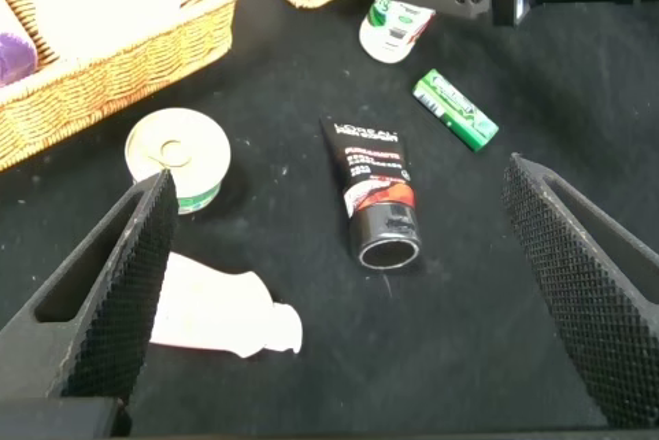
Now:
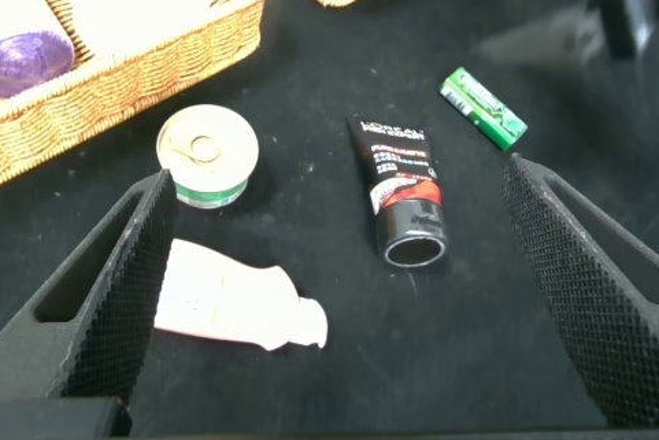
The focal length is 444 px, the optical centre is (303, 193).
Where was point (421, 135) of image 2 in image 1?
[394, 136]
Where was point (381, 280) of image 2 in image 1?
[356, 283]
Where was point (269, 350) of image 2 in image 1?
[243, 357]
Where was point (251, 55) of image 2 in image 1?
[222, 57]
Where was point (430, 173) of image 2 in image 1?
[404, 175]
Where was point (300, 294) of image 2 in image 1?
[274, 299]
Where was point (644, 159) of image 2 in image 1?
[610, 158]
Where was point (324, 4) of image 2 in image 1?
[296, 6]
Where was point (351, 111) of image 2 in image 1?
[324, 113]
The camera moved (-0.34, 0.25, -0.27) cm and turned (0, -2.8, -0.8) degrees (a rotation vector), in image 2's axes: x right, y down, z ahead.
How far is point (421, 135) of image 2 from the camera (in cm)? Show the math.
Same point in image 1: (394, 136)
Lens distortion: small
Corrected for the turn = (394, 136) rotated by (0, 2.8, 0.8) degrees = (418, 137)
Shift in x = 418 - 421 = -3 px, too small to triangulate
Depth ≈ 37.4 cm
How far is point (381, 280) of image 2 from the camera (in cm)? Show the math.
Same point in image 1: (356, 283)
Lens distortion: small
Corrected for the turn = (356, 283) rotated by (0, 2.8, 0.8) degrees = (377, 285)
Shift in y = 285 - 280 = 5 px, too small to triangulate
Depth ≈ 31.8 cm
